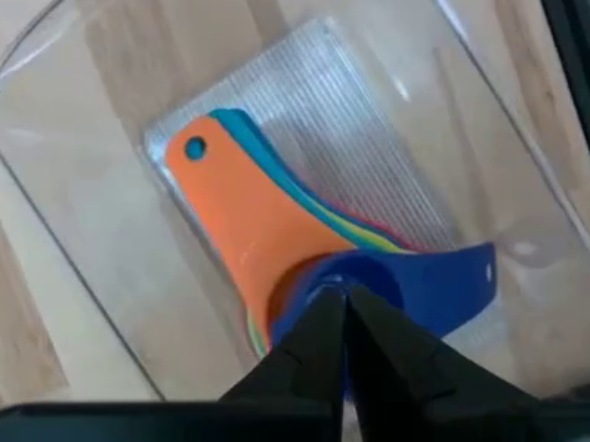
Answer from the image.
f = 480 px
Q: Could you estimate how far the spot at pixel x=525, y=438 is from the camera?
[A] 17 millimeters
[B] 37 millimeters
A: B
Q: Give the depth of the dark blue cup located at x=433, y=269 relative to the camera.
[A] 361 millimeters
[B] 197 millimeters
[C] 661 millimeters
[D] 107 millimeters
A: B
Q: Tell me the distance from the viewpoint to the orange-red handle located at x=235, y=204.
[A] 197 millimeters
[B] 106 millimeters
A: A
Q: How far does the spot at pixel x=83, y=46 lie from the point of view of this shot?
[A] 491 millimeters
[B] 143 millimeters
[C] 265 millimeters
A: C
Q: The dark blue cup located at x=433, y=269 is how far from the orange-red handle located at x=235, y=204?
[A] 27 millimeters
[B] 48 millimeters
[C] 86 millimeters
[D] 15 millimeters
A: C
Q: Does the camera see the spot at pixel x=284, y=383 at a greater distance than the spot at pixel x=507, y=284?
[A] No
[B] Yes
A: A
